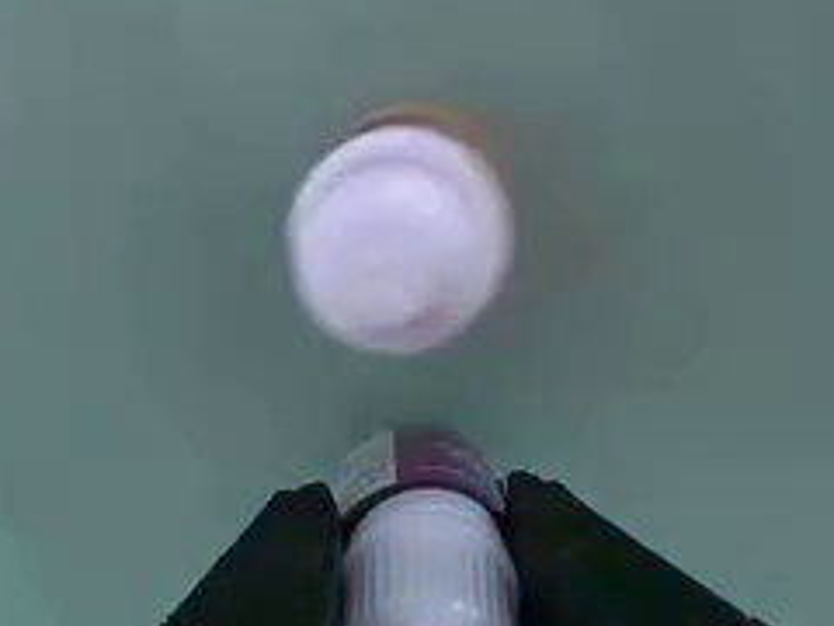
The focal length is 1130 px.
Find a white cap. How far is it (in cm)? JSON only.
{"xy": [404, 234], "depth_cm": 8.4}
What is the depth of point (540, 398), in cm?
13.1
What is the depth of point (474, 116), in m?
0.12
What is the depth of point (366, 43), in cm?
12.2
